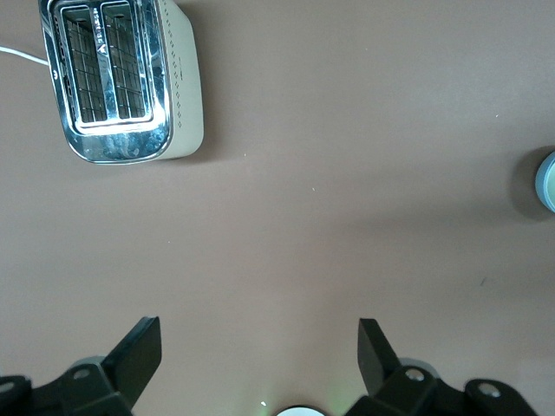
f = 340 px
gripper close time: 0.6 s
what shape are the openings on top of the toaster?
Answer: They're long, narrow rectangles.
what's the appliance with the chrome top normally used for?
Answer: It's a toaster, used for browning slices of bread.
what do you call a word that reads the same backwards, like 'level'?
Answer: It's called a palindrome.
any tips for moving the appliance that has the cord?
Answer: Make sure it's unplugged and cool, then grip it by the sides of the body and keep the cord from snagging.
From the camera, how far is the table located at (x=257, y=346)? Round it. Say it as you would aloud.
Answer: sixty-nine centimetres
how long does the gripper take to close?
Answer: The gripper takes 0.6 s to close.
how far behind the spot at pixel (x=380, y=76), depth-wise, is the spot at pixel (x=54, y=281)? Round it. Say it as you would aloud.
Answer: eleven centimetres
